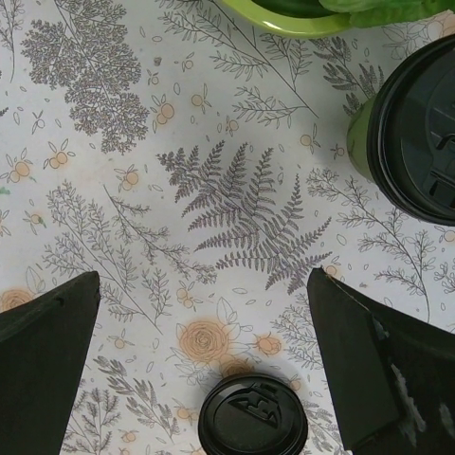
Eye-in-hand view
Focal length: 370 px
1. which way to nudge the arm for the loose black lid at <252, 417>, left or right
Right
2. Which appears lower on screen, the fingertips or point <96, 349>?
Point <96, 349>
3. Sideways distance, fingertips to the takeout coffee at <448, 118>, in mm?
Right by 109 mm
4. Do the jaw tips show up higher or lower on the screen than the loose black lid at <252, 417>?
Higher
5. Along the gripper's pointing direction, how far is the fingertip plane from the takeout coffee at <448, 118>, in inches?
2.5 in
